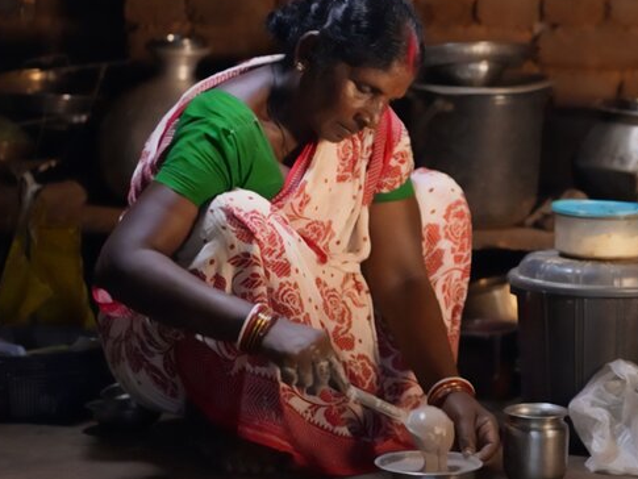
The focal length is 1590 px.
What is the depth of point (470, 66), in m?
5.020
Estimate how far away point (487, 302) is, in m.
4.871
